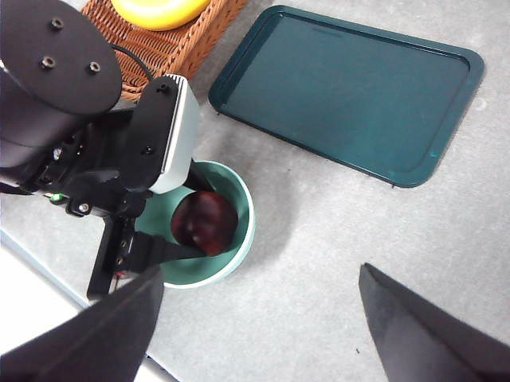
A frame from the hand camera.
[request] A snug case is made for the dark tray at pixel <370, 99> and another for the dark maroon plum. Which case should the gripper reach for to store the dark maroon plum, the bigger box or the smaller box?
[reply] the smaller box
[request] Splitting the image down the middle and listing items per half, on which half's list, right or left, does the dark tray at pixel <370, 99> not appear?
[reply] left
